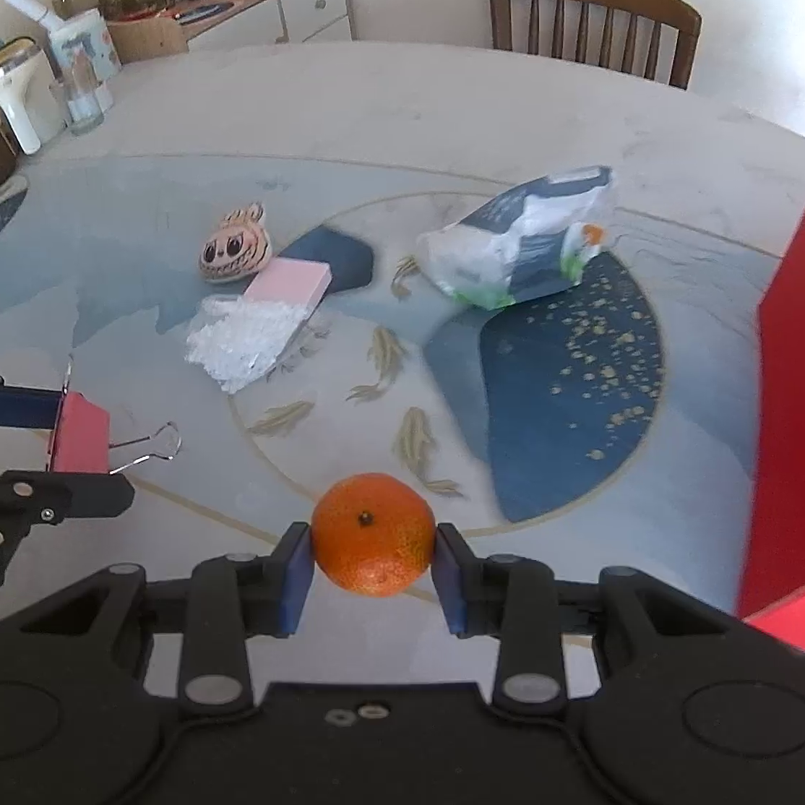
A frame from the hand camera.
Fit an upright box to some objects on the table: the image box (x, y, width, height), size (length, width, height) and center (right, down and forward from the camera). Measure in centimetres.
clear crumpled plastic: [186, 296, 126, 99], [5.8, 4.6, 3.0], [-8.5, -3.5, 27.9] cm

